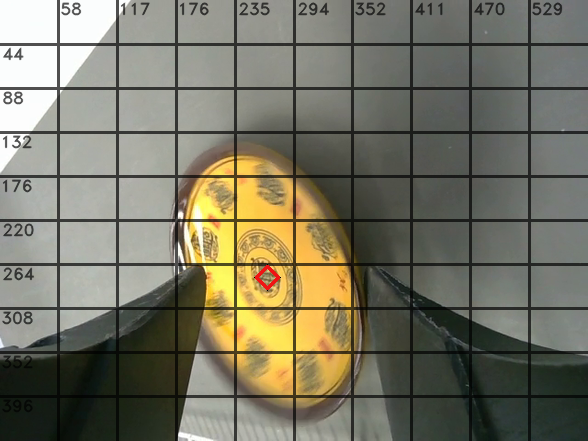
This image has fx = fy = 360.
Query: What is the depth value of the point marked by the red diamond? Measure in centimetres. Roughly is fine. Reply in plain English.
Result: Roughly 19 centimeters.
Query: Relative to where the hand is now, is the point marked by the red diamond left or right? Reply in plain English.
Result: Left for the point marked by the red diamond.
